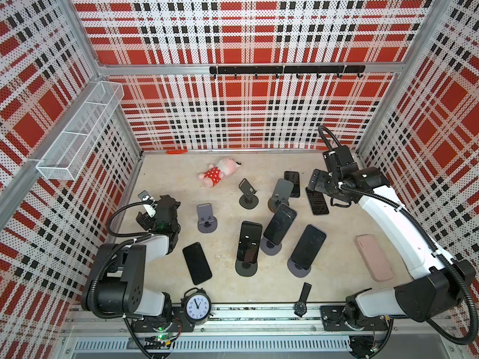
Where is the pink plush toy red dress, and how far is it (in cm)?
(227, 167), 108.1 cm
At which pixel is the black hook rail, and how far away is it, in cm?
(256, 70), 90.1 cm
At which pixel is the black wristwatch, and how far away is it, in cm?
(300, 309), 76.5 cm
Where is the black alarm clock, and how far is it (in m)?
(196, 302), 0.753 m
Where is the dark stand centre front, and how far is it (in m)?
(243, 268), 0.854 m
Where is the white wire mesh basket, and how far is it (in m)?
(64, 162), 0.687 m
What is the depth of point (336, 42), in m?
0.858
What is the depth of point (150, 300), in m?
0.584
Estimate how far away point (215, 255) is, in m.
0.887
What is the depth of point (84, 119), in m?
0.819
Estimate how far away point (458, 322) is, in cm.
72.6
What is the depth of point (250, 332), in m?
0.733
